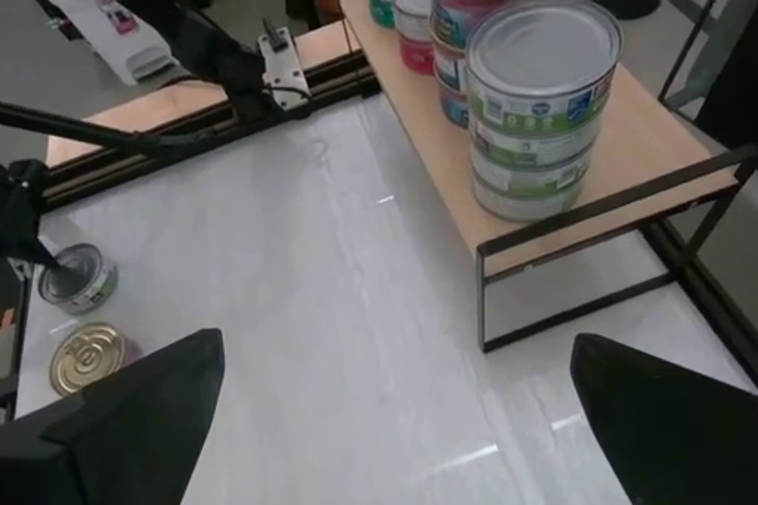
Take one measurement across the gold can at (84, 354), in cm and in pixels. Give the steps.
Physical size ~ 8.5 cm
Endpoints: (50, 372), (122, 336)
Size in the image = sqrt((122 - 50)**2 + (372 - 336)**2) = 80 px
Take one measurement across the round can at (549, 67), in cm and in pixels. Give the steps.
Physical size ~ 7.7 cm
Endpoints: (469, 67), (613, 67)
Size in the image = 613 - 469 = 144 px
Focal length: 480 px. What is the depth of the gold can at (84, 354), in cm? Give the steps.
Distance = focal length * physical size / size in the image = 480 * 8.5 / 80 = 51.0 cm
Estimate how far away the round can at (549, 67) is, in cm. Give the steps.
Distance = focal length * physical size / size in the image = 480 * 7.7 / 144 = 25.7 cm
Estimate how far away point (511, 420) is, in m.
0.44
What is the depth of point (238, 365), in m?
0.52
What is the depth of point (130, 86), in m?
2.30
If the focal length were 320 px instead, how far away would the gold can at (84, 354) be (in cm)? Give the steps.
Distance = focal length * physical size / size in the image = 320 * 8.5 / 80 = 34.0 cm
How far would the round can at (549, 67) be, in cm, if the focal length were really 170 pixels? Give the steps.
Distance = focal length * physical size / size in the image = 170 * 7.7 / 144 = 9.1 cm
